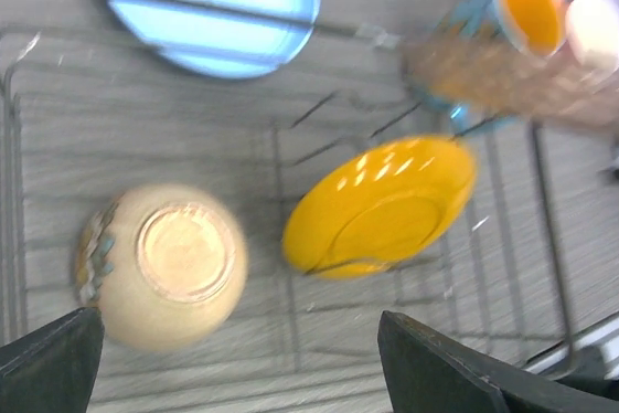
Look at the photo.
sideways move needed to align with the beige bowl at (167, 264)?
Left by 42 millimetres.
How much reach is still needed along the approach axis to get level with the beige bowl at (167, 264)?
94 millimetres.
